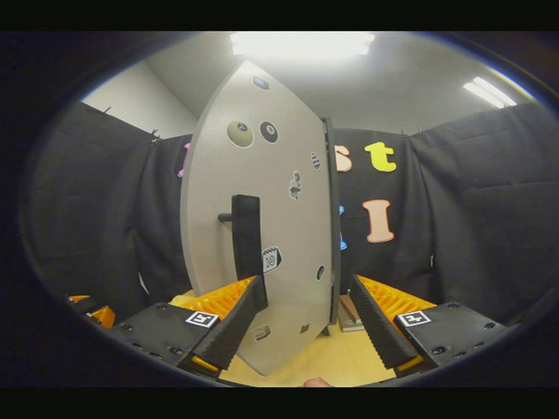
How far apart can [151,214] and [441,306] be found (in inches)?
49.92

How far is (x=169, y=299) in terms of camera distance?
2.867ft

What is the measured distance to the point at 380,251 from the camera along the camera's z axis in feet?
3.189

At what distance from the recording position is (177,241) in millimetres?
943

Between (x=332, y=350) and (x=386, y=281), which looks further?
(x=386, y=281)

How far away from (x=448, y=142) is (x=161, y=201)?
5.649 ft

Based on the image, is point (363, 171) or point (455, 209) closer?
point (455, 209)

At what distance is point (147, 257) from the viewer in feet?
3.016

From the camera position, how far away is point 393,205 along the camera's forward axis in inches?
38.85

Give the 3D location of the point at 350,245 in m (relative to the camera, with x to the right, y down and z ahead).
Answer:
(0.395, 0.225, 0.999)

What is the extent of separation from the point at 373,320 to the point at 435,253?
3.760 feet

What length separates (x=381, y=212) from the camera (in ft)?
3.258

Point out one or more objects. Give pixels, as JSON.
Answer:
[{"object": "door", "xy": [276, 221]}]

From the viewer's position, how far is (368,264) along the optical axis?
976mm

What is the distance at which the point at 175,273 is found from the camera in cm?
90.5

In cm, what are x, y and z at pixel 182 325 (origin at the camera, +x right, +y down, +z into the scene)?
(-5.0, 6.1, 6.7)

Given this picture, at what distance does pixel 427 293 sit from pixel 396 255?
399 mm
